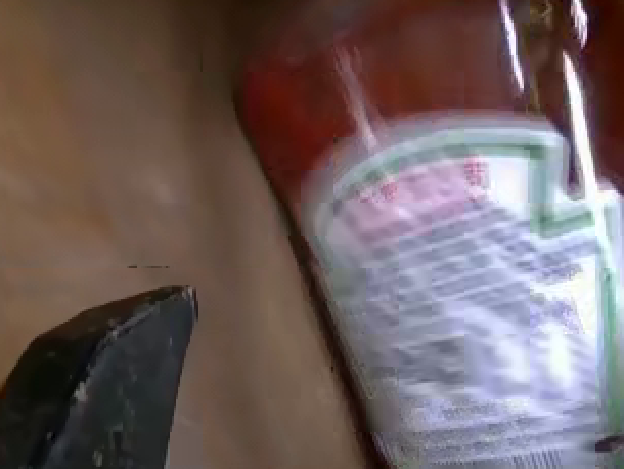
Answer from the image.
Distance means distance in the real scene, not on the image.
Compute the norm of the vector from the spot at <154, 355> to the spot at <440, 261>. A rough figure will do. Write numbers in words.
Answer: four centimetres
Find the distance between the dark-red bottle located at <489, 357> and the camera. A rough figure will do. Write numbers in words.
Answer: eleven centimetres
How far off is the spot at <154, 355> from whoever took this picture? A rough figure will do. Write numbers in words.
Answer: nine centimetres
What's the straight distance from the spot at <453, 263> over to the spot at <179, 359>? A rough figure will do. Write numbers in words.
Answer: four centimetres
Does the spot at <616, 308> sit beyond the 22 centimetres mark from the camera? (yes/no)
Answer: no
